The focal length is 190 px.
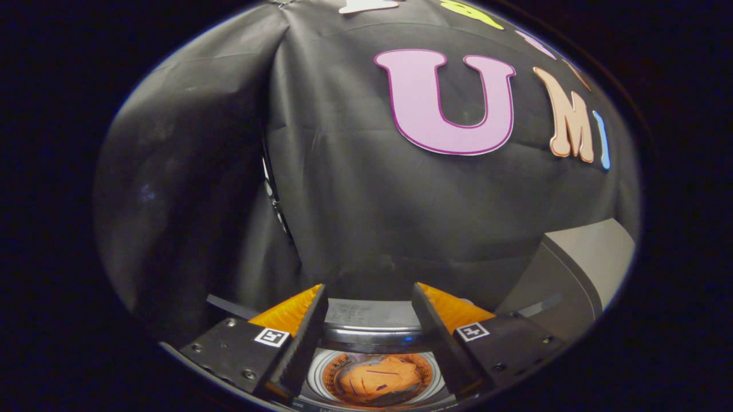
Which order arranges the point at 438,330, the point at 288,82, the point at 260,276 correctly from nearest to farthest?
the point at 438,330 < the point at 288,82 < the point at 260,276

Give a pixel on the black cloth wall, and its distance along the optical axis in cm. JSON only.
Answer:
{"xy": [355, 189], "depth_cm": 30.1}

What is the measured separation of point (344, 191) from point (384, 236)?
0.114 meters

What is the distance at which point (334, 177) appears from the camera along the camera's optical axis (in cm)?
29.5

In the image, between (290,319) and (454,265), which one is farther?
(454,265)

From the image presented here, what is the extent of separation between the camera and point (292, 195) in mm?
305

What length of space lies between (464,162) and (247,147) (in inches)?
14.28

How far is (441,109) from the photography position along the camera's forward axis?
0.223 meters

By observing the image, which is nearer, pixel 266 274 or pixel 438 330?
pixel 438 330

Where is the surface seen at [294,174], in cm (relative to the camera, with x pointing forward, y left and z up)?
(28.9, 12.6, 7.5)

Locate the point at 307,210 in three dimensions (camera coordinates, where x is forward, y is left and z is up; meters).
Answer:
(0.321, 0.111, 0.005)

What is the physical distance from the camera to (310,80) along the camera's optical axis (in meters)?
0.214

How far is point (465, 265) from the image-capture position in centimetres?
32.9

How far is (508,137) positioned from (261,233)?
47.5 centimetres

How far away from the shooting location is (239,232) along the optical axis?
28.8cm

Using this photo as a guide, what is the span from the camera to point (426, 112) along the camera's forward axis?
0.226m

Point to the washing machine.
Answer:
(366, 335)

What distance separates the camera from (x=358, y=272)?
0.364 m

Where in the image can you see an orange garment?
[381,379]

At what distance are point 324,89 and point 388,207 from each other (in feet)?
0.812
